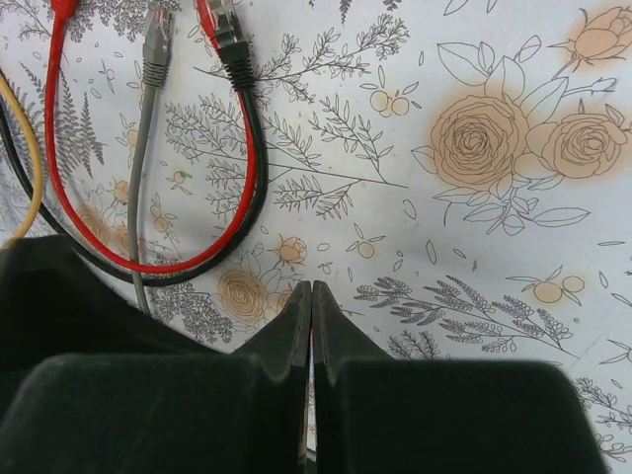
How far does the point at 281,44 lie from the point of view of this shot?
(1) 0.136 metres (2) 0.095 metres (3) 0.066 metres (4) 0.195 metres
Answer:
4
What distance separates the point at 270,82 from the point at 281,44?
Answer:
0.019 metres
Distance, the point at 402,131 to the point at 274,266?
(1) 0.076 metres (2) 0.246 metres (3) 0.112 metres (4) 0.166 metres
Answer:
3
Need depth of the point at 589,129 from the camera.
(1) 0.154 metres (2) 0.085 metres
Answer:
1
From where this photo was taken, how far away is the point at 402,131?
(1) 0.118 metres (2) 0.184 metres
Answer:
2
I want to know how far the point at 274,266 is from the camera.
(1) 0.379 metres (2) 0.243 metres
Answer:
2
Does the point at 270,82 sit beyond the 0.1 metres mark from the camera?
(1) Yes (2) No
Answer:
1
